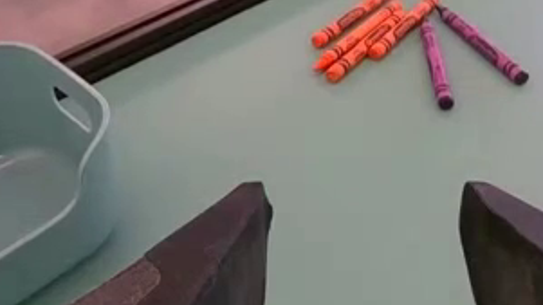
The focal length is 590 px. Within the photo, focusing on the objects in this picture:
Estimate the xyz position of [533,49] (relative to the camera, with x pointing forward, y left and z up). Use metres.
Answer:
(0.348, -0.162, 0.064)

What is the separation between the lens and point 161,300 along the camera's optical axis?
0.218 ft

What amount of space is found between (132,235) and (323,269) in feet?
0.283

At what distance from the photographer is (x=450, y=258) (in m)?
0.244

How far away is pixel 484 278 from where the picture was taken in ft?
0.308

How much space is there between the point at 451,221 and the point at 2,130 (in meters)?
0.220

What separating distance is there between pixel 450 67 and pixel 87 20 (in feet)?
5.156

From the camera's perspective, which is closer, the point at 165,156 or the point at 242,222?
the point at 242,222

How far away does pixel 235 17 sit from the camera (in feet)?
1.289

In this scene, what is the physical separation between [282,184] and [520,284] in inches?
7.96

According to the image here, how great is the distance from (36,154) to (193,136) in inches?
3.09

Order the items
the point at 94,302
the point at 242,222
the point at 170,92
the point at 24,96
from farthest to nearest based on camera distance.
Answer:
1. the point at 170,92
2. the point at 24,96
3. the point at 242,222
4. the point at 94,302

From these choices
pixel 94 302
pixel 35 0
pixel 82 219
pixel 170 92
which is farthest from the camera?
pixel 35 0

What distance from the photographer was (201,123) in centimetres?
31.6

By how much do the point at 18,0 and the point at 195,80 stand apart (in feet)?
5.740

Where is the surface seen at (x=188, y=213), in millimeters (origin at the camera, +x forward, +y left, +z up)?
(272, 37, -27)

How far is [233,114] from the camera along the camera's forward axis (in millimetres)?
320

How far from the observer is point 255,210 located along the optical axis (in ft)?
0.308

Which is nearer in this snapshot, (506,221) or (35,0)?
(506,221)

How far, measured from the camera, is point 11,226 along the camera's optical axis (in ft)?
0.903

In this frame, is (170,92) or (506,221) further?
(170,92)

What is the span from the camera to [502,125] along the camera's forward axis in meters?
0.300

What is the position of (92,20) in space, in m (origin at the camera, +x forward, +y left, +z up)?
(1.729, 0.523, 0.389)
